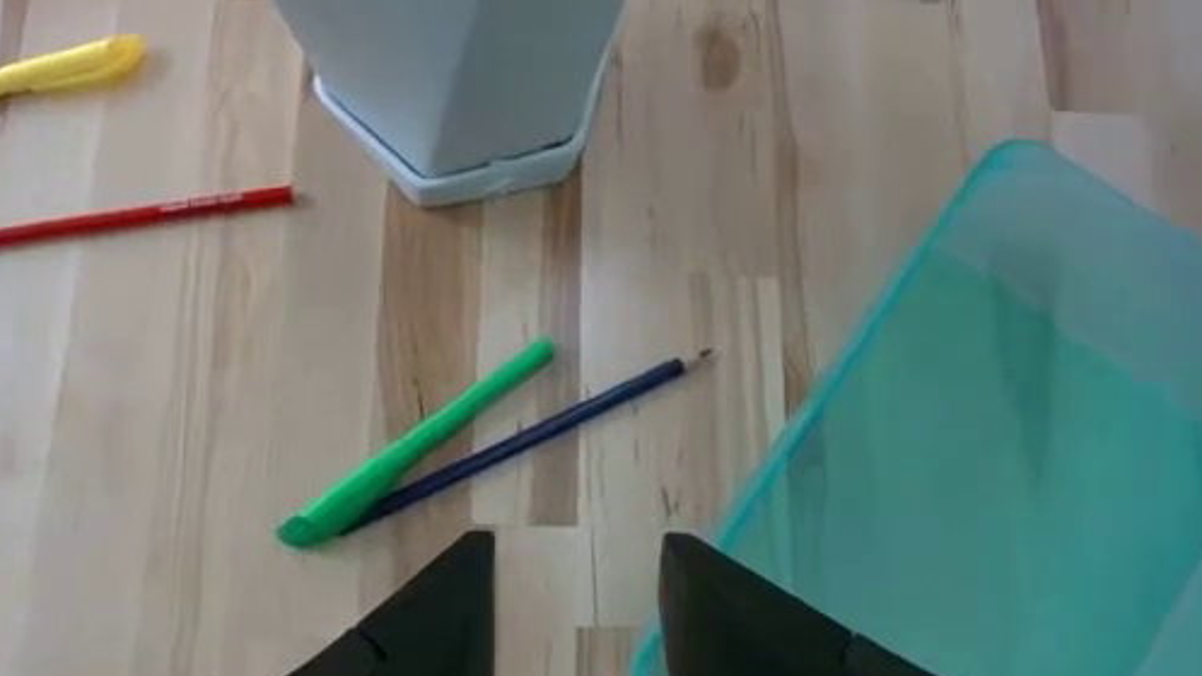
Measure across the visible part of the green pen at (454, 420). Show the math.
Physical size ≈ 13.6 cm
Edges: (290, 544), (554, 346)
Apparent size = √((554 − 290)² + (544 − 346)²) = 330 px
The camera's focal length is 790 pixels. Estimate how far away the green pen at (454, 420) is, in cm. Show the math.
Distance = focal length × physical size ÷ apparent size = 790 × 13.6 ÷ 330 = 32.6 cm
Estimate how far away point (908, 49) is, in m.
0.37
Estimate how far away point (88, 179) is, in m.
0.35
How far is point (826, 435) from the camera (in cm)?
33.1
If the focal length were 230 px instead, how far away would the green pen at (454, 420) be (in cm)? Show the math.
Distance = focal length × physical size ÷ apparent size = 230 × 13.6 ÷ 330 = 9.5 cm
